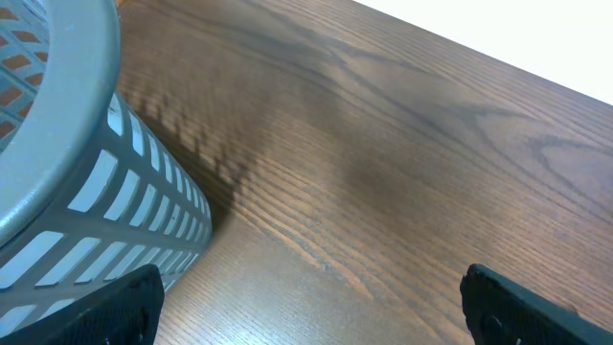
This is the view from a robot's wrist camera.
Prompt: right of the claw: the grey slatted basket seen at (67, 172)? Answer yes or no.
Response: no

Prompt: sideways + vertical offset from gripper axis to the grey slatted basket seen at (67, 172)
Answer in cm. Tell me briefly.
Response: Go 7.7 cm left and 2.8 cm up.

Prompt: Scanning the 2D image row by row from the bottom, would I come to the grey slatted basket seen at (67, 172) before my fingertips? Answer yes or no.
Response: No.

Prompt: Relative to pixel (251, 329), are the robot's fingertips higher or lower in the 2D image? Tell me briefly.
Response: In the 2D image, the robot's fingertips appear higher than pixel (251, 329).

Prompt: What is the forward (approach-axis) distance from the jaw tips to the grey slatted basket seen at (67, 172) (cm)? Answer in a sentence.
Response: The along-axis distance from the fingertips to the grey slatted basket seen at (67, 172) works out to 1.8 cm.

